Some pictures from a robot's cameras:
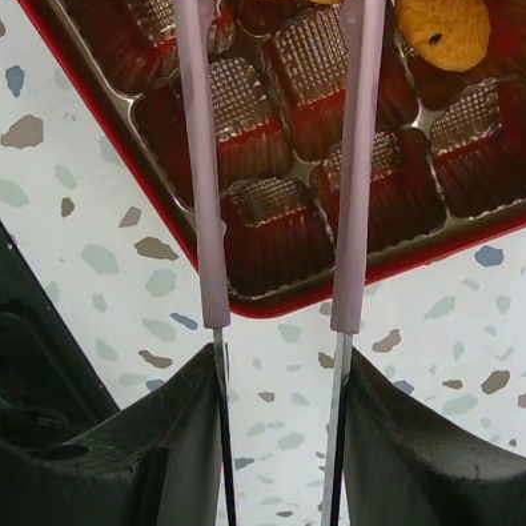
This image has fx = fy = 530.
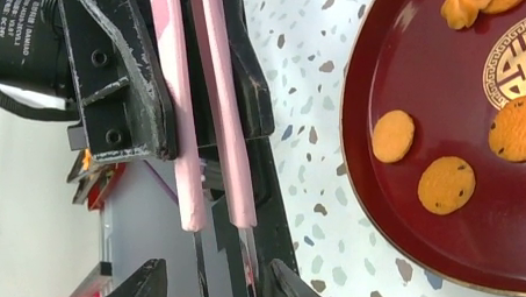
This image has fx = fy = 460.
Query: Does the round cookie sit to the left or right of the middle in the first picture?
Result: right
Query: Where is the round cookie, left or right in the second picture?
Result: right
